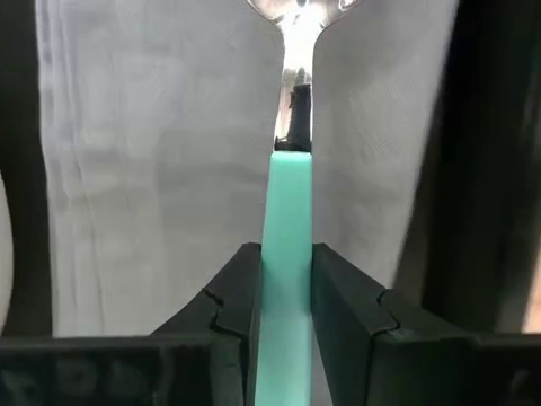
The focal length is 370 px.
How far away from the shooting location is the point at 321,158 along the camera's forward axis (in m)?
0.11

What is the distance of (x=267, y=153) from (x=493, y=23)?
66mm

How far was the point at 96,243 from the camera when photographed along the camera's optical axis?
13.0 cm

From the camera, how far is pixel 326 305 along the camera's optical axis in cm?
8.3

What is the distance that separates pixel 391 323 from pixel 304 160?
0.05 meters

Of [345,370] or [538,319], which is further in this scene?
[538,319]

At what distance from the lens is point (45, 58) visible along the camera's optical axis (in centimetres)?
11.3

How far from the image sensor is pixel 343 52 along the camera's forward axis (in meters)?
0.10

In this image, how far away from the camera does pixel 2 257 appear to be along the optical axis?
13.0 centimetres

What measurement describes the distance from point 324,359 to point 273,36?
0.283 feet

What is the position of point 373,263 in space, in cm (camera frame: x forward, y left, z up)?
(11.9, -3.3, -1.9)

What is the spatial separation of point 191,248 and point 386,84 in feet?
0.26

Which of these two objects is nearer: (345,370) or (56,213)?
(345,370)

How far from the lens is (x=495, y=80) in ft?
0.30

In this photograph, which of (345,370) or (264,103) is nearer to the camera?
(345,370)

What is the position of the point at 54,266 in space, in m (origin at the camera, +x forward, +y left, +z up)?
(0.142, 0.086, -0.025)

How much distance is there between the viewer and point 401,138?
104mm

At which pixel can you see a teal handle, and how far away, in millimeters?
[289, 226], 97 millimeters
